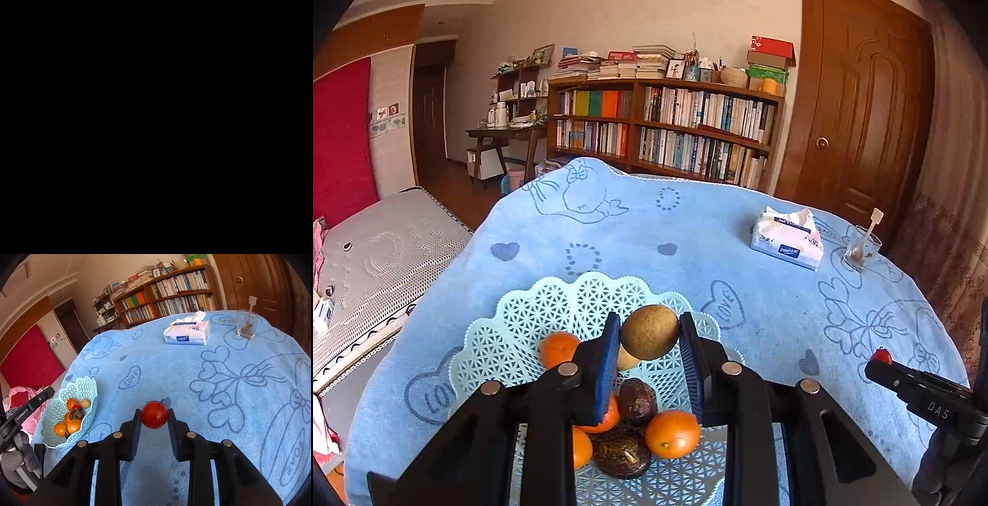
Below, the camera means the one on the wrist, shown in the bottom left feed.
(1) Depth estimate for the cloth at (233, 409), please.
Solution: About 156 millimetres
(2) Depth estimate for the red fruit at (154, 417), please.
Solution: About 108 millimetres
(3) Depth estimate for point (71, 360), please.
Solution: About 2946 millimetres
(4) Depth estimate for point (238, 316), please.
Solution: About 238 millimetres
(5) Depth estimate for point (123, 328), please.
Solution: About 2063 millimetres
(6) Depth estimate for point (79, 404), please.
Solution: About 268 millimetres
